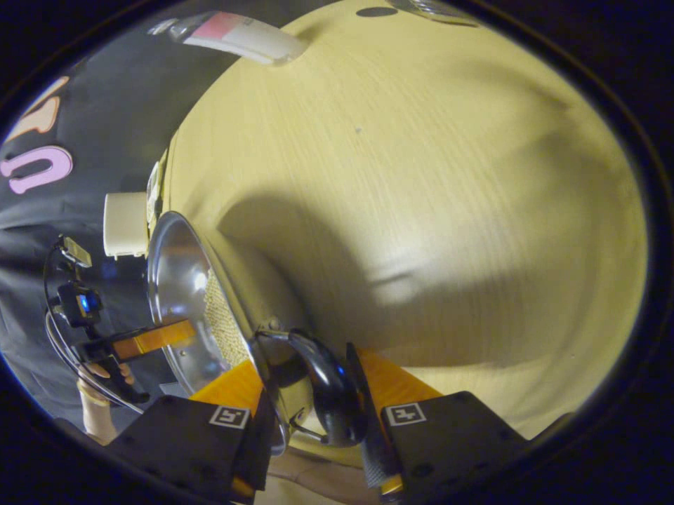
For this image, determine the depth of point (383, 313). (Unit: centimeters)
Depth: 14cm.
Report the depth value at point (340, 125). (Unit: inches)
The depth is 5in.
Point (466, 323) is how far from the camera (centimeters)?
Approximately 11cm.
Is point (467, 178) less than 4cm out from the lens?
No
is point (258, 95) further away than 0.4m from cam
No
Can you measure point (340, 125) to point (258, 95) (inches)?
They're about 6in apart.
